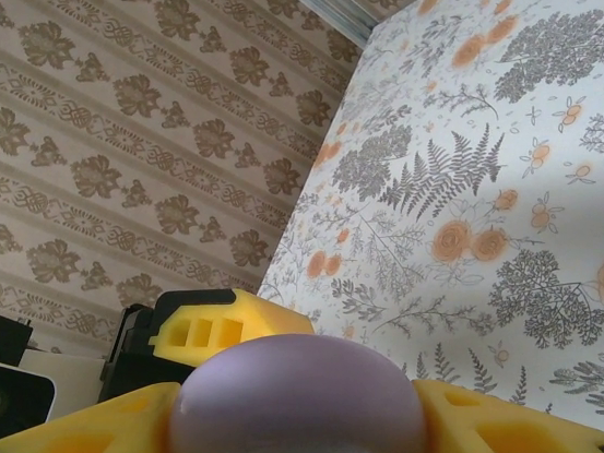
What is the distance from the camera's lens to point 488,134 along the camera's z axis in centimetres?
39.7

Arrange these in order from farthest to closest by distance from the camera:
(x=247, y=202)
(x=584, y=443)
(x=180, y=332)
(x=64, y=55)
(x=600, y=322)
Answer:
1. (x=247, y=202)
2. (x=64, y=55)
3. (x=600, y=322)
4. (x=180, y=332)
5. (x=584, y=443)

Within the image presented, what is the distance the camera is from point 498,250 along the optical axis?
33.1 centimetres

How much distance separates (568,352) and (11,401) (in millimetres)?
284

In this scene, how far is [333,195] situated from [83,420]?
1.788 feet

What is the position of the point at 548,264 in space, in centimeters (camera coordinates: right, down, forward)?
(16.8, 2.6, 29.2)

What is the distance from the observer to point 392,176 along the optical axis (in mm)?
499

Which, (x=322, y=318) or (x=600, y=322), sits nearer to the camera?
(x=600, y=322)

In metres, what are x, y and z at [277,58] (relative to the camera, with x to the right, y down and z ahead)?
(-0.043, -0.297, 0.759)

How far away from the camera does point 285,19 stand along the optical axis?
2.501 feet

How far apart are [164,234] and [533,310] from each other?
0.551 metres

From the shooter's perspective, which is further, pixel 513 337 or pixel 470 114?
pixel 470 114

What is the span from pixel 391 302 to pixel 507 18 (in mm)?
319

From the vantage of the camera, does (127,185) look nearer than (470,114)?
No

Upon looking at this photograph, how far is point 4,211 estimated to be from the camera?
0.585 meters

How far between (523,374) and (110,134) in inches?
24.33

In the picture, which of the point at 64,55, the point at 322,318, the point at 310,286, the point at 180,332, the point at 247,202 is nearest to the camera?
the point at 180,332

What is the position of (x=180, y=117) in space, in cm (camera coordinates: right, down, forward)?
(-19.6, -17.6, 68.9)

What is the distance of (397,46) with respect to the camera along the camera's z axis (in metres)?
0.642

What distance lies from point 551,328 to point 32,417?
0.283 meters

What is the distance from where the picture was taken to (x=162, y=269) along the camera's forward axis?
26.94 inches

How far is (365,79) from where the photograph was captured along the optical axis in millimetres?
691

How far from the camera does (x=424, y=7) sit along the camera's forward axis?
623mm
